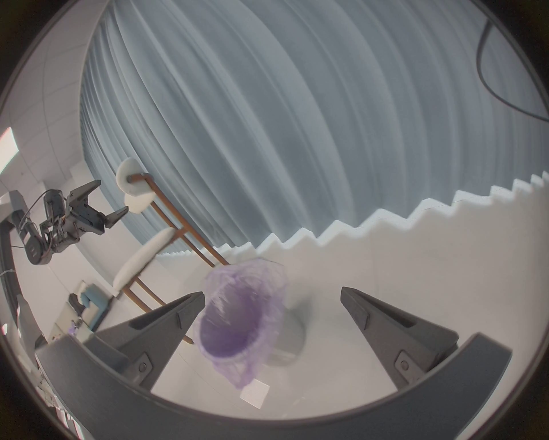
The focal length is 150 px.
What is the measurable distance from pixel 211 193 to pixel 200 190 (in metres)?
0.07

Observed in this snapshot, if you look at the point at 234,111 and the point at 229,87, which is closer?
the point at 229,87

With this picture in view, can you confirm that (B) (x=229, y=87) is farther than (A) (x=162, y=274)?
No

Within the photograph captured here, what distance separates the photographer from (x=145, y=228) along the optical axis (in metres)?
1.72

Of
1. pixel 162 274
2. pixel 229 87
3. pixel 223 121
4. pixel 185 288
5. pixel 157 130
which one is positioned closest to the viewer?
pixel 229 87

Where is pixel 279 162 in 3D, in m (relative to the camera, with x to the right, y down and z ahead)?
(0.019, -0.207, 0.509)

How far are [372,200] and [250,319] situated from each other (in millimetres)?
637

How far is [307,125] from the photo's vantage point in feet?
1.44

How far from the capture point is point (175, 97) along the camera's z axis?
20.21 inches

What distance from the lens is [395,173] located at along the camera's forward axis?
0.40 m

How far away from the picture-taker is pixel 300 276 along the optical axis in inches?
23.25

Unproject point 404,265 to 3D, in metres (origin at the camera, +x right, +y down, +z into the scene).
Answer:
(0.427, 0.146, 0.375)

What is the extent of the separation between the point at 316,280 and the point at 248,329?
11.89 inches

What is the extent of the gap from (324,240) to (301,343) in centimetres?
44.6

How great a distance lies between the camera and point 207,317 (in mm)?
329

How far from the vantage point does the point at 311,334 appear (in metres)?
0.38

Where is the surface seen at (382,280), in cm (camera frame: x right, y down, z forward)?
(34.6, 19.2, 38.7)

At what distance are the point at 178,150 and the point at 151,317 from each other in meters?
0.89

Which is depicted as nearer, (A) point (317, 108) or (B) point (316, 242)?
(A) point (317, 108)

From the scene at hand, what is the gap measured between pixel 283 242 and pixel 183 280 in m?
0.94

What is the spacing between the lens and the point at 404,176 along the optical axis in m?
0.37

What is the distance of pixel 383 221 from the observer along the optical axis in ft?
1.83

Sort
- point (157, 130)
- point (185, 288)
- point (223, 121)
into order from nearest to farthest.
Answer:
1. point (223, 121)
2. point (157, 130)
3. point (185, 288)
